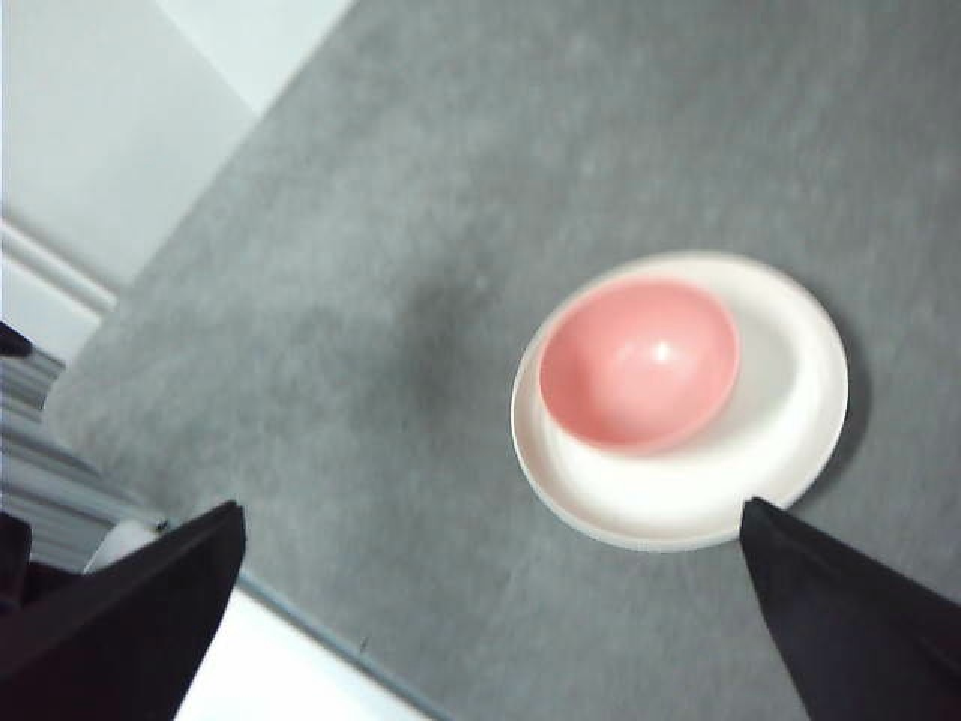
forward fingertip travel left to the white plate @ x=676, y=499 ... 24.0 cm
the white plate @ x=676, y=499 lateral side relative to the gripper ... right
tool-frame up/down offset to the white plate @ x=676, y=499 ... down: 15.2 cm
